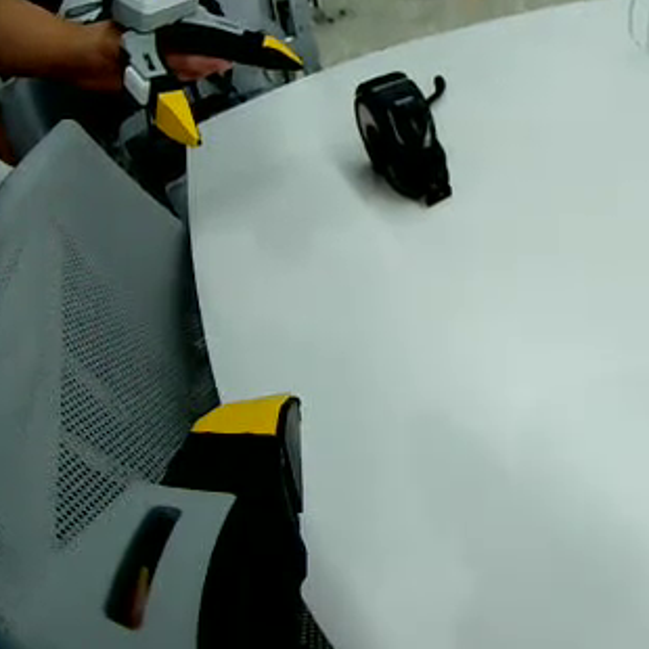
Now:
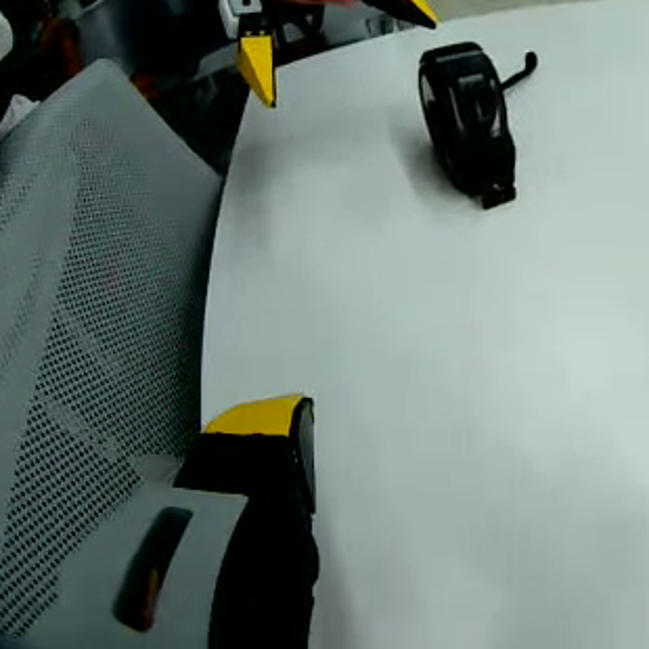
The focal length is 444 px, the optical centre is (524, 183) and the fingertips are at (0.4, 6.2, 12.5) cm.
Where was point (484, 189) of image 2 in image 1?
[425, 190]
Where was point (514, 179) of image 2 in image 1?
[449, 178]
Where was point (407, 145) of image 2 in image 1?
[348, 163]
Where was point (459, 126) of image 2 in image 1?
[399, 141]
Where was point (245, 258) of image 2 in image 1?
[225, 285]
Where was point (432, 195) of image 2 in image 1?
[378, 203]
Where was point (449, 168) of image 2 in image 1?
[390, 177]
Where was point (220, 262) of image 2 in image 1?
[205, 291]
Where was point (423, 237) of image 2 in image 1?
[376, 243]
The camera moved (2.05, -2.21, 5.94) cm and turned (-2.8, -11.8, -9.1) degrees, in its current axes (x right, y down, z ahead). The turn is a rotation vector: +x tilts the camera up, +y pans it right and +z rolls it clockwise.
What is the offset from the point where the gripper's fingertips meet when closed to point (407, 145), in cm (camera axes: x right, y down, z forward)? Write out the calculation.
In image 1: (348, 163)
Lens distortion: too large to triangulate
Estimated depth ≈ 34.1 cm
Right of the camera ≈ -9.2 cm
Down from the camera ≈ -3.0 cm
Offset = (right, down, depth) − fingertips = (-9.2, -3.0, 34.1) − (0.4, 6.2, 12.5) = (-9.6, -9.2, 21.6) cm
Between the fingers? no
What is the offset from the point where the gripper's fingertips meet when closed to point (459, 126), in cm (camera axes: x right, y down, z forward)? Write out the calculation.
In image 1: (399, 141)
Lens distortion: too large to triangulate
Estimated depth ≈ 27.0 cm
Right of the camera = (x − centre x) × depth ÷ focal length = (459 − 524) × 27.0 ÷ 444 = -4.0 cm
Down from the camera = (y − centre y) × depth ÷ focal length = (126 − 183) × 27.0 ÷ 444 = -3.5 cm
Offset = (right, down, depth) − fingertips = (-4.0, -3.5, 27.0) − (0.4, 6.2, 12.5) = (-4.4, -9.7, 14.5) cm
Between the fingers? no
